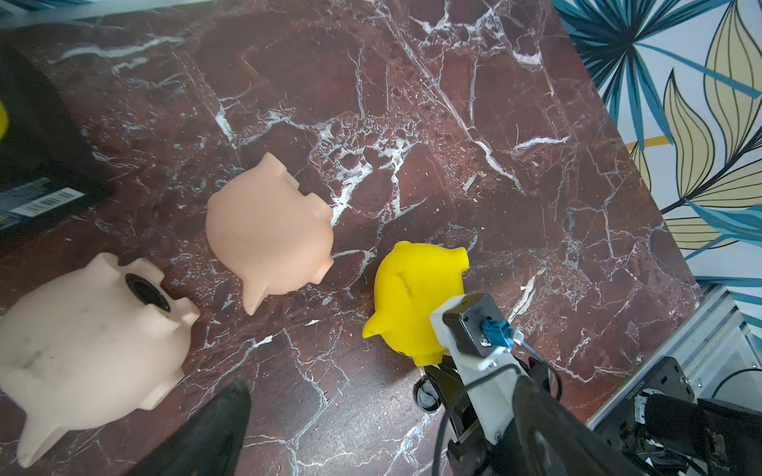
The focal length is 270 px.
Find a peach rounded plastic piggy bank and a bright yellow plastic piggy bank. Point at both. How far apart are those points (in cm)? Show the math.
Peach rounded plastic piggy bank: pixel (268, 238), depth ≈ 21.9 cm
Bright yellow plastic piggy bank: pixel (412, 296), depth ≈ 25.6 cm
Offset across the image ≈ 13.3 cm
Depth offset = 25.6 - 21.9 = 3.7 cm
Straight-line distance = √(offset across the image² + depth offset²) = √(13.3² + 3.7²) = 13.8 cm
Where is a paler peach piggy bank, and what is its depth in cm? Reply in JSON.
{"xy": [91, 330], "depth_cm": 18.2}
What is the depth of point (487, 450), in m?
0.193
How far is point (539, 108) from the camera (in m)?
0.467
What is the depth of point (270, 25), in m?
0.361
